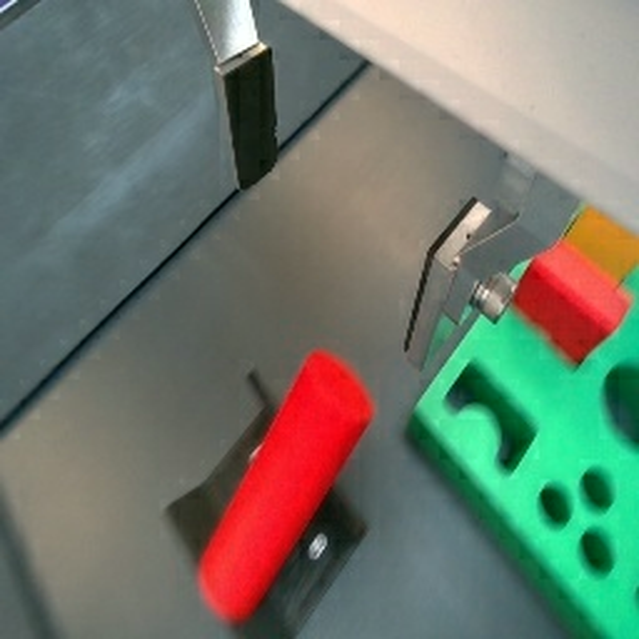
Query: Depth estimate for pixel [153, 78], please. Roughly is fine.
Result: 0.39 metres
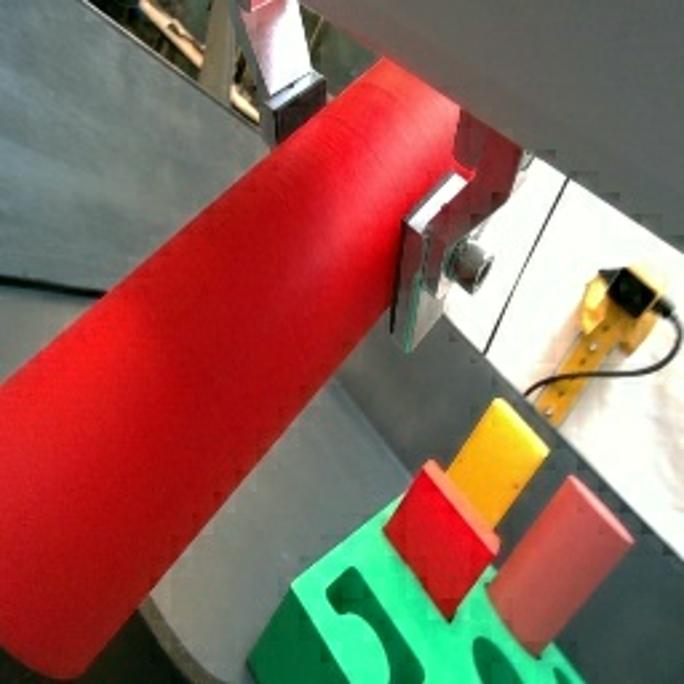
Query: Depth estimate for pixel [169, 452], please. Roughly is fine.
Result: 0.09 metres
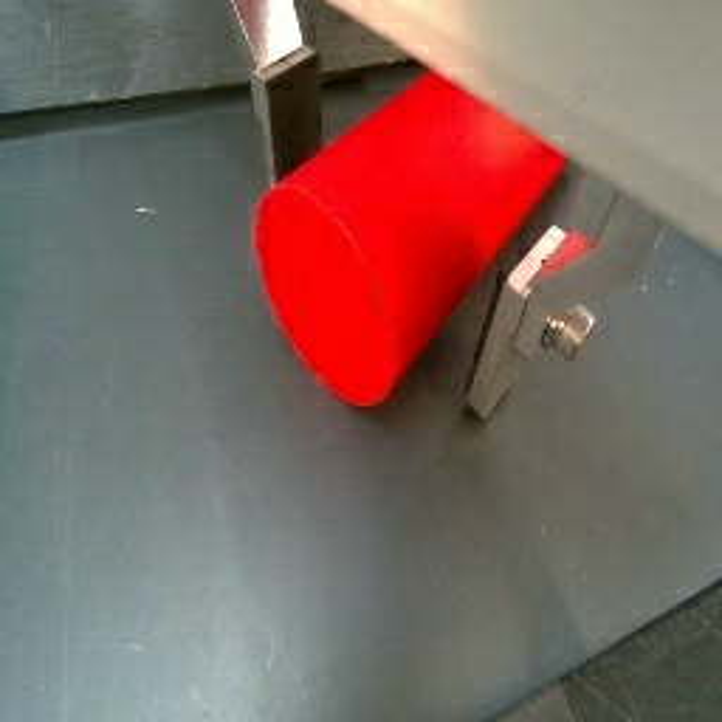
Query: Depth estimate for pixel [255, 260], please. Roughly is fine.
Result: 0.16 metres
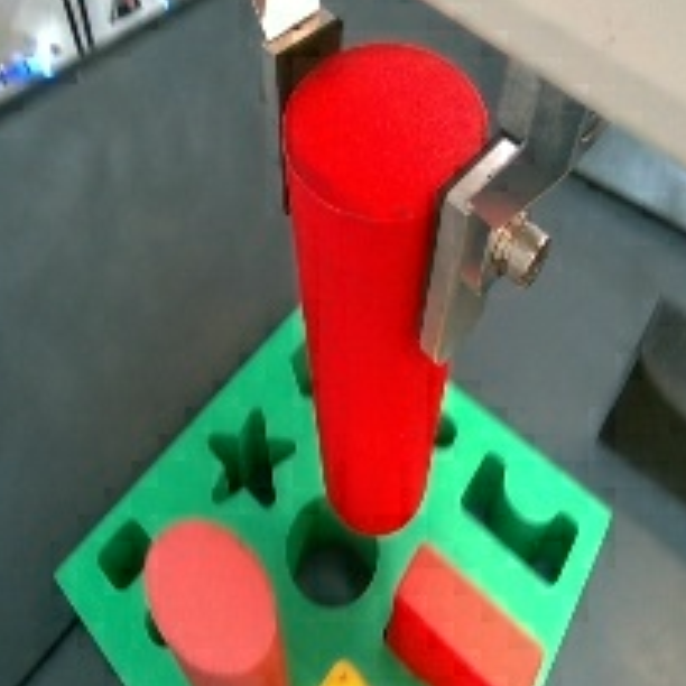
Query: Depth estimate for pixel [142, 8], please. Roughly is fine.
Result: 0.51 metres
